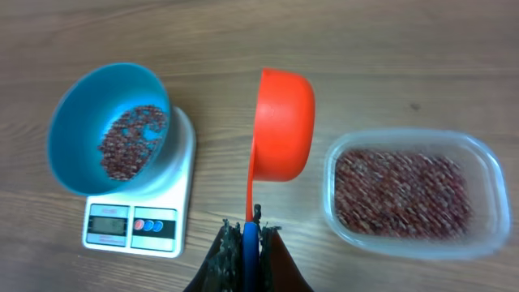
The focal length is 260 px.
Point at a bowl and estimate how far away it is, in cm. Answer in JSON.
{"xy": [435, 142], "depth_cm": 26.8}
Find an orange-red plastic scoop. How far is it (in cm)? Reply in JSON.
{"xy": [268, 167], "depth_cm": 13.9}
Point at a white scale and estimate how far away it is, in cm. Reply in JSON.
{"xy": [135, 218], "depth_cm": 36.1}
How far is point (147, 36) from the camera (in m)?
0.48
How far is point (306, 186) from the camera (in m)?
0.34
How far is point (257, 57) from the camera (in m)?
0.42
